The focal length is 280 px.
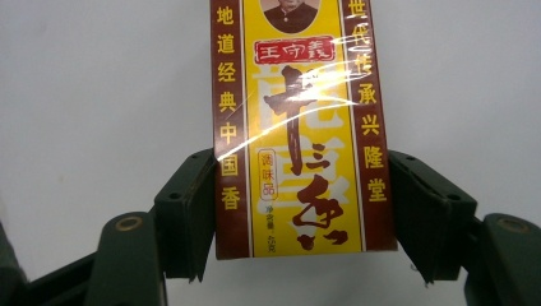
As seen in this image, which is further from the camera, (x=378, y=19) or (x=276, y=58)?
(x=378, y=19)

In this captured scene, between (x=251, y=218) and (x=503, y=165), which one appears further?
(x=503, y=165)

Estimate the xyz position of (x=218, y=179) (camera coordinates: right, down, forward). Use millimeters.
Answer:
(-16, 8, 83)

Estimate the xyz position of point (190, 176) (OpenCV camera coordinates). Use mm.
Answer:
(-21, 6, 74)

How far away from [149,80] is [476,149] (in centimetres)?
16.4

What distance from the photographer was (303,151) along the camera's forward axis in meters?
0.08

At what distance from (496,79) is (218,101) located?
12.5 cm

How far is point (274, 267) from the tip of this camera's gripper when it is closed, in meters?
0.05

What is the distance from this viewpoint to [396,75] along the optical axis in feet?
0.43

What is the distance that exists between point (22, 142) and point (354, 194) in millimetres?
187

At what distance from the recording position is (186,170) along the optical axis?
7.9 cm

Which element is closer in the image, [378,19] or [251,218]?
[251,218]

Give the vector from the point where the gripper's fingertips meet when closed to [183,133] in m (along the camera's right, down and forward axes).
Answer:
(-0.055, -0.018, 0.031)

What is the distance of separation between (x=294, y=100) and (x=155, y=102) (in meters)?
0.10

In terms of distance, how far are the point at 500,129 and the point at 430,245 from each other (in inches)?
3.50

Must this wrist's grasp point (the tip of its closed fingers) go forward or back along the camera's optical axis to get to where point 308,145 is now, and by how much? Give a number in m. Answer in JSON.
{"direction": "back", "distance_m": 0.031}

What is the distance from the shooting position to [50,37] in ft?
0.54

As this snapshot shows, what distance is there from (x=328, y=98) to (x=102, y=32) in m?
0.15

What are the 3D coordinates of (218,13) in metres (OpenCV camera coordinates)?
(-0.017, -0.046, 0.090)

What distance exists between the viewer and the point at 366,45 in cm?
8.6

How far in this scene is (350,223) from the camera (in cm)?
7.9

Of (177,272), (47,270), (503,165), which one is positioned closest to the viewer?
(177,272)

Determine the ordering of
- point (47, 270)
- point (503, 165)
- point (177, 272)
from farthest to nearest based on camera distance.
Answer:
1. point (47, 270)
2. point (503, 165)
3. point (177, 272)

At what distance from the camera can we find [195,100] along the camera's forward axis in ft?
0.48

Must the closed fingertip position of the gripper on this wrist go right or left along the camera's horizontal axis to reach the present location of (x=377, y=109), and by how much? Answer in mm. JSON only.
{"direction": "right", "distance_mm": 22}

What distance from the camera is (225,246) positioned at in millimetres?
80

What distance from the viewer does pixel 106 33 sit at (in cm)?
15.8
